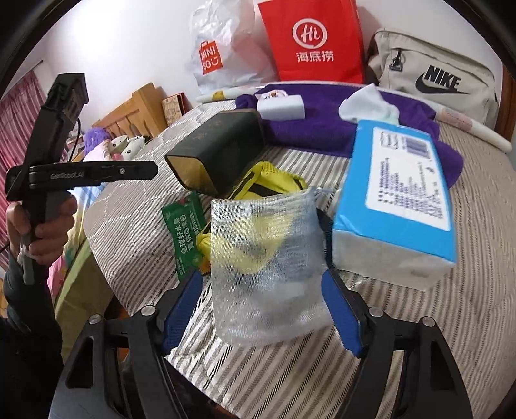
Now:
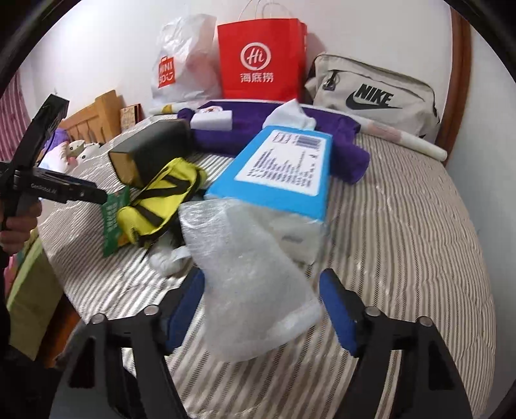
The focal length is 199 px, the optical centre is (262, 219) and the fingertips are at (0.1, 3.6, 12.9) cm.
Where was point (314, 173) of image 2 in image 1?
[440, 196]
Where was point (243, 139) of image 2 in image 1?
[325, 130]
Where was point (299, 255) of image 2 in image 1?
[417, 284]
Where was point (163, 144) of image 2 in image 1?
[233, 142]
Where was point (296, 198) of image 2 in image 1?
[433, 234]
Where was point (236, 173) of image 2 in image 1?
[365, 197]
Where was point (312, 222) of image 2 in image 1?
[448, 264]
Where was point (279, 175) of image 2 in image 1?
[411, 201]
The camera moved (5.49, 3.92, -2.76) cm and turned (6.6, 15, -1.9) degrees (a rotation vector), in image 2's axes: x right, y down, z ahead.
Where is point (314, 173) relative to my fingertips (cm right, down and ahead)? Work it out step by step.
Same point in image 1: (440, 196)
Lens distortion: significant, but it mostly cancels in the depth
Corrected for the turn = (440, 196) rotated by (-6.6, -15, 1.9) degrees = (362, 225)
Disparity in y = 225 - 173 = 52 px
Pixels from centre = 225 - 219 = 6 px
Depth = (focal length × move down - pixels from centre × move ahead) / disparity = (199 × 3.92 - 6 × (-2.76)) / 52 = (780.08 - (-16.56)) / 52 = 796.64 / 52 = 15.3 cm
Right of the camera ≈ 4.2 cm
Down from the camera ≈ -3.7 cm
Offset = (right, down, depth) - fingertips = (4.2, -3.7, 15.3) - (0.1, 3.6, 12.9) = (4.1, -7.3, 2.4) cm
Is that point where the fingertips would close? no
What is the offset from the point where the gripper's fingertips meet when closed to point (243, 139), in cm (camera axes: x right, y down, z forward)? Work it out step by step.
Same point in image 1: (325, 130)
Lens distortion: too large to triangulate
Depth ≈ 27.4 cm
Right of the camera ≈ -2.8 cm
Down from the camera ≈ -11.7 cm
Offset = (right, down, depth) - fingertips = (-2.8, -11.7, 27.4) - (0.1, 3.6, 12.9) = (-2.9, -15.3, 14.5) cm
Is that point where the fingertips would close? no
